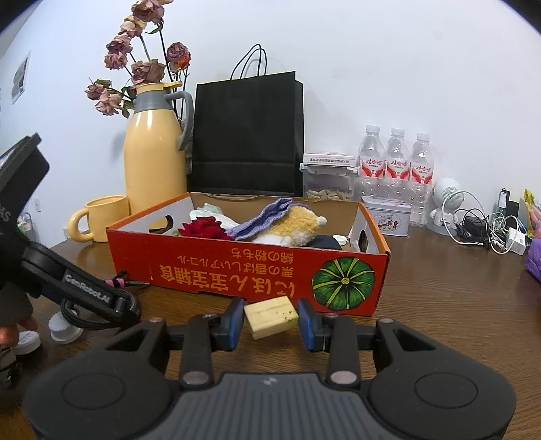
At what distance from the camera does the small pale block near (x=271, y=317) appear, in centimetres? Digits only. 14
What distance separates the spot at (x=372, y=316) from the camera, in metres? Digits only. 0.23
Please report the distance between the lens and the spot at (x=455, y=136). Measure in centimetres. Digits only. 46
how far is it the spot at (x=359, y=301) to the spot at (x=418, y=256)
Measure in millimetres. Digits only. 225
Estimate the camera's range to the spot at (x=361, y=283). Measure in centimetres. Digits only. 22
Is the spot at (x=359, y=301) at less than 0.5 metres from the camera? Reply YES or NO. YES
